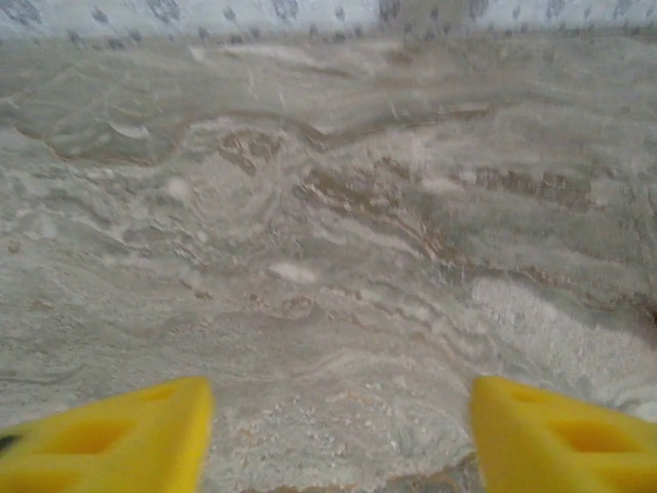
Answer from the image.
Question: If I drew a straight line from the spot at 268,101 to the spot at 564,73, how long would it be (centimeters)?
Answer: 35.9 cm

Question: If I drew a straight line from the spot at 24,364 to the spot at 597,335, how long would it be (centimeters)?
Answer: 39.3 cm

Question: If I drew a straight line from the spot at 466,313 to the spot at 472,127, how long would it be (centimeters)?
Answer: 20.0 cm

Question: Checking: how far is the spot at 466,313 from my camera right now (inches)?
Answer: 11.7 in

